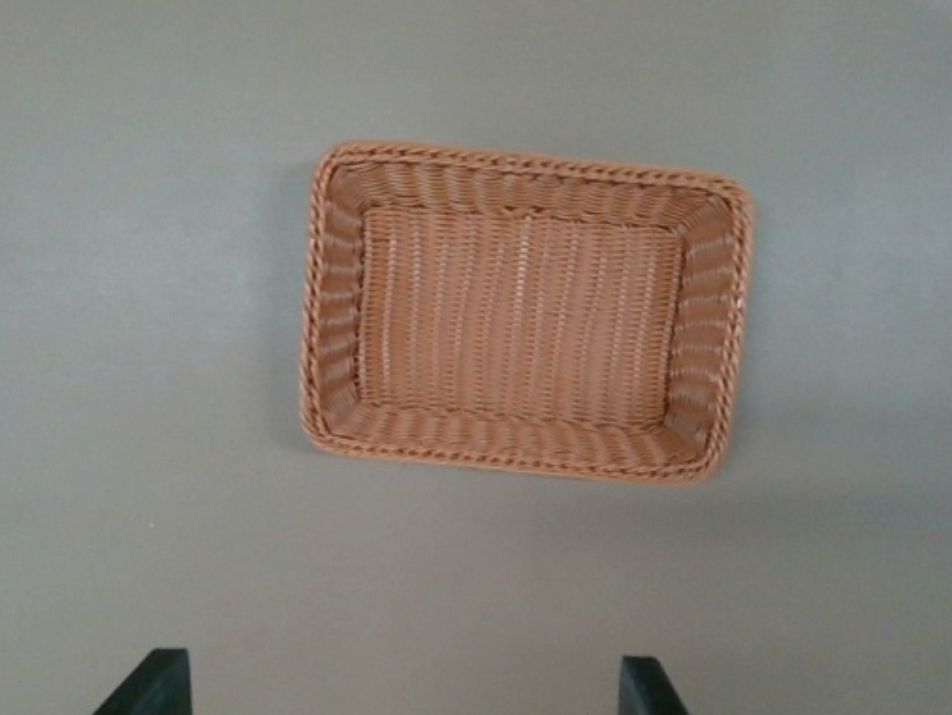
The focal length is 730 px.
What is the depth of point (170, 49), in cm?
60.7
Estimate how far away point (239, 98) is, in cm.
61.1
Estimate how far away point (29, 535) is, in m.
0.66
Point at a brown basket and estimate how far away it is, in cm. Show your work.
Position in the image: (531, 313)
Opposite edges: (307, 291), (742, 333)
Size in the image = sqrt((742 - 307)**2 + (333 - 291)**2) = 437 px
Physical size ~ 34.2 cm
Distance = focal length * physical size / size in the image = 730 * 34.2 / 437 = 57.1 cm
